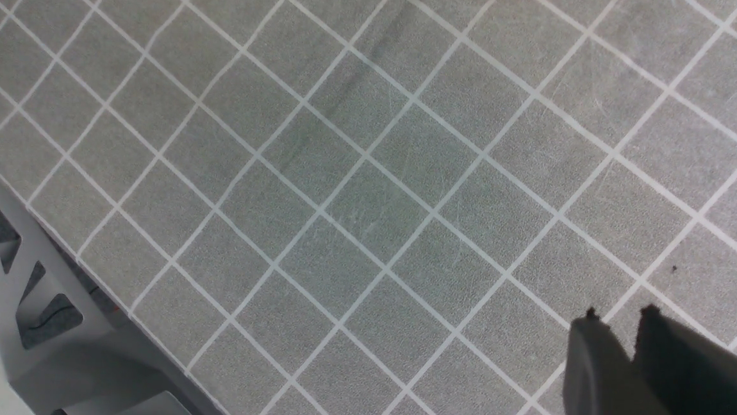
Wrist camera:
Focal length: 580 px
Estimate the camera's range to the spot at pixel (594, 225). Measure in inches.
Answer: 11.0
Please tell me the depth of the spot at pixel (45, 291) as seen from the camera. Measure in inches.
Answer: 20.9
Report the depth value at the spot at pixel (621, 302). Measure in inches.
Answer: 10.8
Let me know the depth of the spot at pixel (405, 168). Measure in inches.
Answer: 12.1
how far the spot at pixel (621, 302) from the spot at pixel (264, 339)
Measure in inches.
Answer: 7.3
